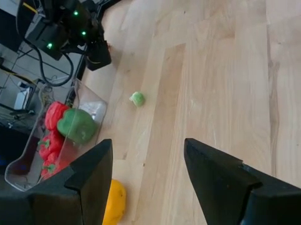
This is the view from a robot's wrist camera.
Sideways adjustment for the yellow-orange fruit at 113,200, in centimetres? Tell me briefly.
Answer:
For the yellow-orange fruit at 113,200: 3.4 centimetres left.
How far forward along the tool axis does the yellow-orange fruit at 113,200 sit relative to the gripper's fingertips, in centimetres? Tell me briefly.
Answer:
Close to 16.1 centimetres.
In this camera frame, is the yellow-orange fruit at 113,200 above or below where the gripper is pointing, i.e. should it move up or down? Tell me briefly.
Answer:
I'd say down.
